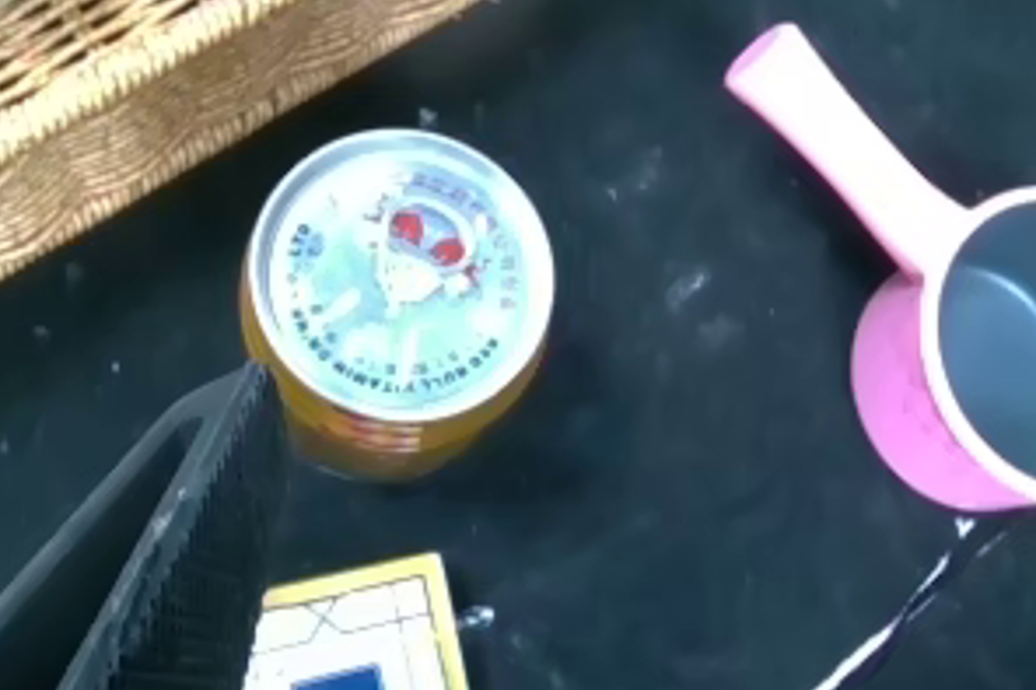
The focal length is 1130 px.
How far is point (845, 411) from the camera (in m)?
0.34
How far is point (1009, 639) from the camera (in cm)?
34.0
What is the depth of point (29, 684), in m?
0.08
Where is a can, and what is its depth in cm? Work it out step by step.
Location: (397, 292)
Endpoints: (330, 144), (467, 443)
Span in pixels = sqrt((467 - 330)**2 + (443 - 144)**2) = 329 px
True span ~ 6.6 cm
Distance from the camera = focal length * true span / span in pixels = 1130 * 6.6 / 329 = 22.7 cm
